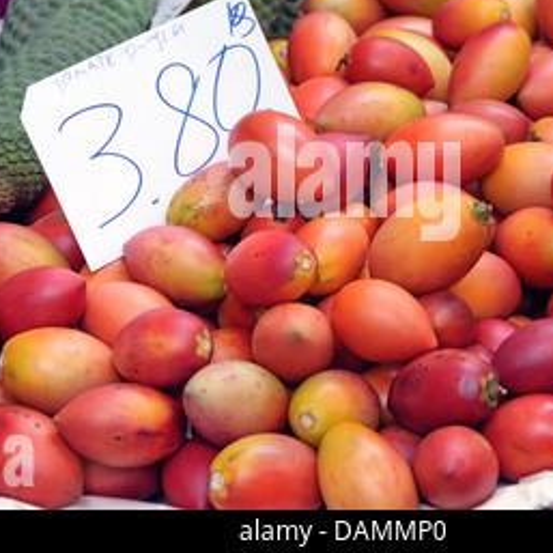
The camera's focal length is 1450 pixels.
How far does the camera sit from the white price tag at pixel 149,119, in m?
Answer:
It's roughly 0.742 m from the lens.
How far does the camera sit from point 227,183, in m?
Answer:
It's roughly 0.714 m from the lens.
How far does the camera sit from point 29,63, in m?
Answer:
It's roughly 0.797 m from the lens.
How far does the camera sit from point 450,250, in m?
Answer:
It's roughly 0.658 m from the lens.
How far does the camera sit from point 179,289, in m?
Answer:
It's roughly 0.680 m from the lens.
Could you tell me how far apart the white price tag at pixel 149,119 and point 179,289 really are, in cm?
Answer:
Looks like 10.7 cm.
